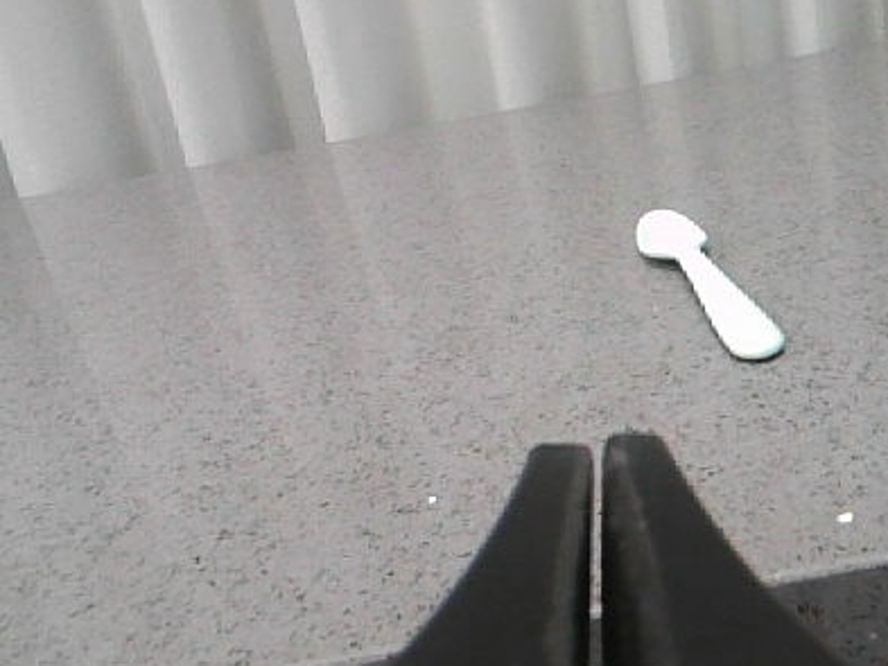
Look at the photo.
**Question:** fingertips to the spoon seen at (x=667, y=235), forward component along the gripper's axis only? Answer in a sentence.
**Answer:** The fingertips would come level with the spoon seen at (x=667, y=235) after a forward move of 409 millimeters.

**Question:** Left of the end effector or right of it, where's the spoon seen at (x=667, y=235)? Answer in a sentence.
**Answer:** The lateral correction needed for the spoon seen at (x=667, y=235) is to the right.

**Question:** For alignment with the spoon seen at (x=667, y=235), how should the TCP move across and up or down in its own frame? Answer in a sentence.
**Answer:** Aligning the claw with the spoon seen at (x=667, y=235) in the gripper's own frame takes 46 millimeters right and 131 millimeters down.

